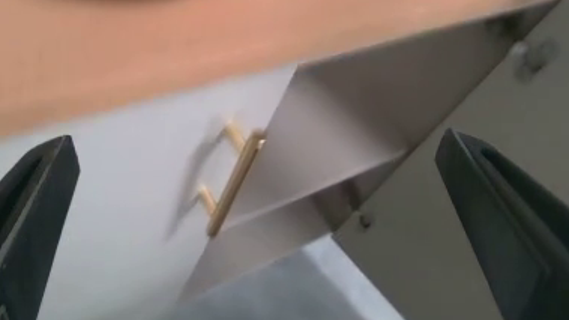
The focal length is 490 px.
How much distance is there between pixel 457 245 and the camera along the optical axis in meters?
0.77

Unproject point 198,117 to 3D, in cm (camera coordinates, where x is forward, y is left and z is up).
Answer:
(31.6, 5.7, 2.8)

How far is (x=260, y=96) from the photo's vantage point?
0.34 m

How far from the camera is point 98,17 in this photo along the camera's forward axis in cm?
18.6

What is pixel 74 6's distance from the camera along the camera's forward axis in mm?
184

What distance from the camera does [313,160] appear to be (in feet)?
2.28

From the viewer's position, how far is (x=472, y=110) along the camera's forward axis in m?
0.67

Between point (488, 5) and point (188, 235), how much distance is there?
336 mm

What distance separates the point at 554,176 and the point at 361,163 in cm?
23.6

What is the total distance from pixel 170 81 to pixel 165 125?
0.12 m

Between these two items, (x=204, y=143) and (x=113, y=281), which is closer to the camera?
(x=204, y=143)

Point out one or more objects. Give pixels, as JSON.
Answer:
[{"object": "brass handle", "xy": [233, 178]}]

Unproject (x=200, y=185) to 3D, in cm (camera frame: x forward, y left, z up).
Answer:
(41.6, 7.3, -2.2)

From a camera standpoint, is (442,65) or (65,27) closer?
(65,27)

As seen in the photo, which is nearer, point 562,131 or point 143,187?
point 143,187

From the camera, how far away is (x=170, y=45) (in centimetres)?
19.0

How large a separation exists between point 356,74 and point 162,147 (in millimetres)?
552

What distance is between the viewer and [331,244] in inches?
43.26
